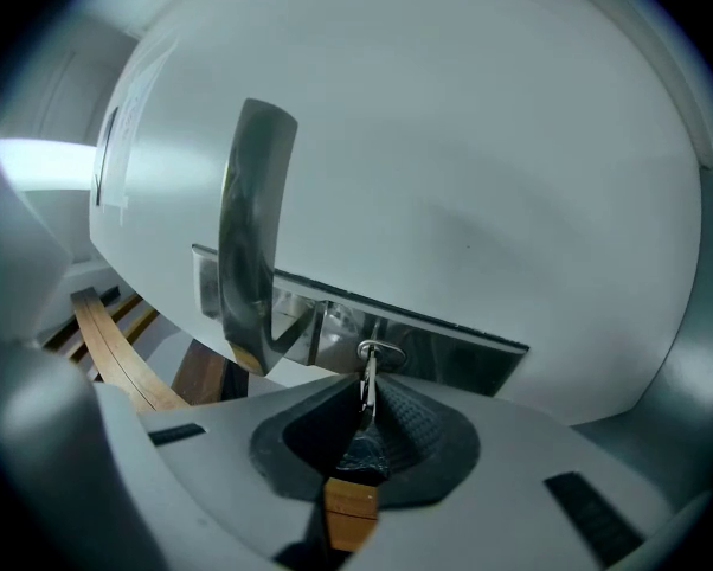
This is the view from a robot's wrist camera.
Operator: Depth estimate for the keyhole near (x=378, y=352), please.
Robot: 13.5 cm.
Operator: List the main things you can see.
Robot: door, lever handle, metal plate, lock, key, wooden slats, gripper
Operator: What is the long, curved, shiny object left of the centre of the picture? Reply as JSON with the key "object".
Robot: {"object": "door handle"}
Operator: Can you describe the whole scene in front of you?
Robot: I'm up close to a large, pale door with a curved metal lever handle mounted on a shiny metal plate. My gripper is at the bottom of the view, holding a key at the lock in that plate. Off to the left there are some wooden slats and a bright light.
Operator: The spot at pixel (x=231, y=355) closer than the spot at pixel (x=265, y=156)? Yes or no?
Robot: No.
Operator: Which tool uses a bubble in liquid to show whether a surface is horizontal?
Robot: A spirit level
